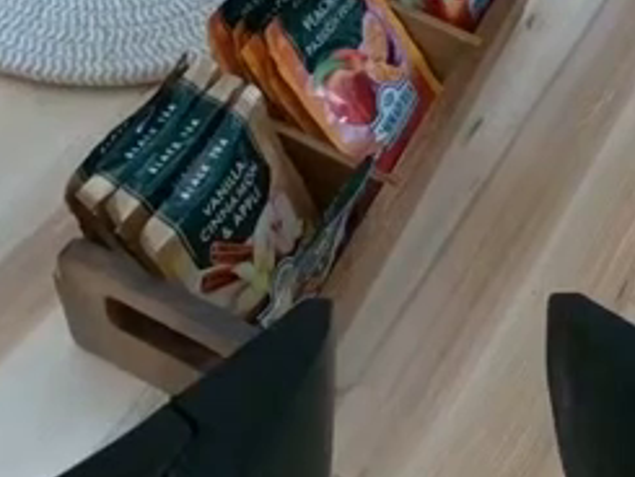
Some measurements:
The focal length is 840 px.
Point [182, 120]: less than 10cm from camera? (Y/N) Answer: N
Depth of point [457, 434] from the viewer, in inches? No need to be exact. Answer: About 11in
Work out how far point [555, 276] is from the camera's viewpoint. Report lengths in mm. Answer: About 319mm
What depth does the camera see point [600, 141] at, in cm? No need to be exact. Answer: About 36cm
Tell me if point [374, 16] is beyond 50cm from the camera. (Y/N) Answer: N
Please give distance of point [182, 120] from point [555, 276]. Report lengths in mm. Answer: About 156mm
